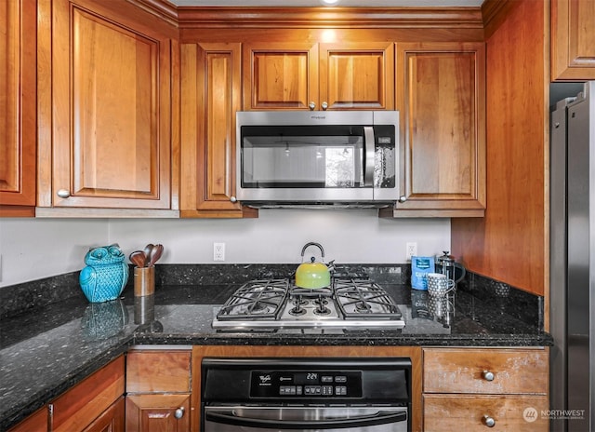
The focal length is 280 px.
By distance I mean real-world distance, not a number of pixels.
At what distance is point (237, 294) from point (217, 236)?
506 mm

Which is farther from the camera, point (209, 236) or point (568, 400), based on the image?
point (209, 236)

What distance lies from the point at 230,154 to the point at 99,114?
567mm

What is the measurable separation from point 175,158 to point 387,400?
4.65ft

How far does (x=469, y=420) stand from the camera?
1.05 m

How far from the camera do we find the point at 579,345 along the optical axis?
3.21 ft

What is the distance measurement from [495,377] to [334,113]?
1276mm

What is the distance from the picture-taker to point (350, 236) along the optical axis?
1809 millimetres

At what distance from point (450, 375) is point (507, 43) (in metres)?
1.44

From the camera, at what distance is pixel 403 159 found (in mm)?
1449

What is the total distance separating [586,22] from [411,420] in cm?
159

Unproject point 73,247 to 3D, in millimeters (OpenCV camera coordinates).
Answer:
(-1226, 171, 1560)

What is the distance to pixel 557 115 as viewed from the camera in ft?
3.44

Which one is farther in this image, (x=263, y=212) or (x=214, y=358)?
(x=263, y=212)

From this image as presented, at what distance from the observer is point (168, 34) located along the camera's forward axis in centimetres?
143

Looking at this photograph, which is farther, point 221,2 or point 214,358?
point 221,2

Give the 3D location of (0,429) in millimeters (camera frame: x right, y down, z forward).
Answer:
(-673, 483, 645)

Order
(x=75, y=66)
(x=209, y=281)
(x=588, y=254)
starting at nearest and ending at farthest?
(x=588, y=254)
(x=75, y=66)
(x=209, y=281)

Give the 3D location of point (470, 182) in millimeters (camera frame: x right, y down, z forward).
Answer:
(882, -173, 1447)

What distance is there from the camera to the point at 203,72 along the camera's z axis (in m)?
1.45

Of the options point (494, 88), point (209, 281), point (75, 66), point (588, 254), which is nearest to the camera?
point (588, 254)

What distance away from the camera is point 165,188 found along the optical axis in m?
1.43

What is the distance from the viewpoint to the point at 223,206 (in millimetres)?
1468
